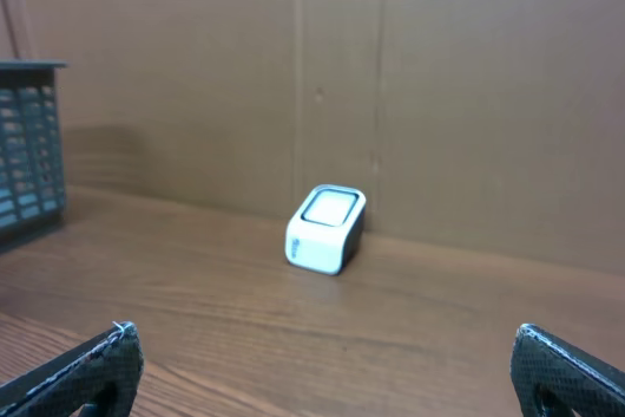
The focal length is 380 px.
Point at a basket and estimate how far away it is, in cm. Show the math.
Location: (4, 147)
Edge pixels: (8, 60), (8, 240)
Apparent size = 240 - 60 = 180 px
True size: about 26.9 cm
Depth = focal length * true size / apparent size = 380 * 26.9 / 180 = 56.8 cm
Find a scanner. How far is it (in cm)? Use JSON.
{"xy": [327, 229], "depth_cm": 53.8}
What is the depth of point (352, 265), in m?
0.571
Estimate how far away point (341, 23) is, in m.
0.590
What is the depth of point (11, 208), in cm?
57.9
